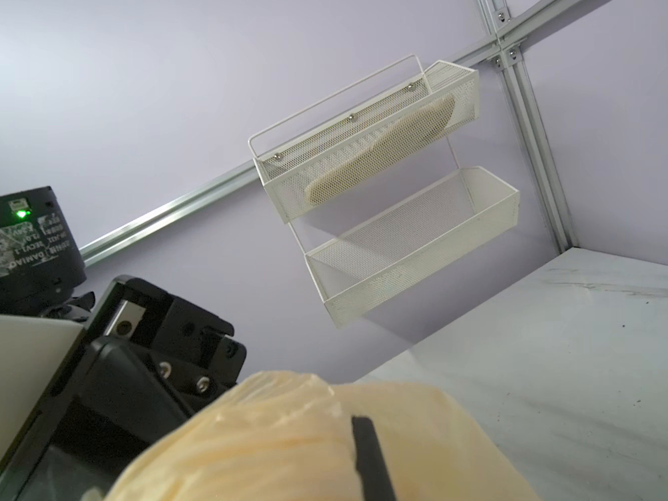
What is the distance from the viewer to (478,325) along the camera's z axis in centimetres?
57.7

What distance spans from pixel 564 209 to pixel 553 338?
0.30 m

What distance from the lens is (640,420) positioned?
0.32 meters

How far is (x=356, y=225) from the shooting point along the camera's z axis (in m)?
0.61

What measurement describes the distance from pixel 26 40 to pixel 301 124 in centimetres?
40.8

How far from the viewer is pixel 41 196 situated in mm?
177

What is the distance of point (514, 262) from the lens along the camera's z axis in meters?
0.68

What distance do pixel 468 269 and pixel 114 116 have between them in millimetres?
664

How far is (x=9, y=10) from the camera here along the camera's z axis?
0.49 metres

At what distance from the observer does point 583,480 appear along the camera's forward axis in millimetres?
305

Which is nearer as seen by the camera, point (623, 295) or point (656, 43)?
point (656, 43)

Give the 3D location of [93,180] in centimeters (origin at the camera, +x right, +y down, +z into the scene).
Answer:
(-37.8, -10.3, 54.4)

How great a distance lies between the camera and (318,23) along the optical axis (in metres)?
0.55

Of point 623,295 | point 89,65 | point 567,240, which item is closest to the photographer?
point 623,295

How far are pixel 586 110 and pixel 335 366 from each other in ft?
1.94

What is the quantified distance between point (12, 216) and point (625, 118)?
66.1 cm

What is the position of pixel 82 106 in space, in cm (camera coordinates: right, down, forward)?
(-38.2, -20.7, 52.6)

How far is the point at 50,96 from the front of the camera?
1.701ft

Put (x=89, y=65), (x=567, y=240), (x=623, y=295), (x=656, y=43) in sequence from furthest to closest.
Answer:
(x=567, y=240)
(x=89, y=65)
(x=623, y=295)
(x=656, y=43)

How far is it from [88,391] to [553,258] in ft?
2.58

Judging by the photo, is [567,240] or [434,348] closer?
[434,348]

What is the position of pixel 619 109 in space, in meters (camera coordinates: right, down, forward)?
(0.410, -0.190, 0.465)

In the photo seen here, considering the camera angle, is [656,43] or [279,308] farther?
[279,308]
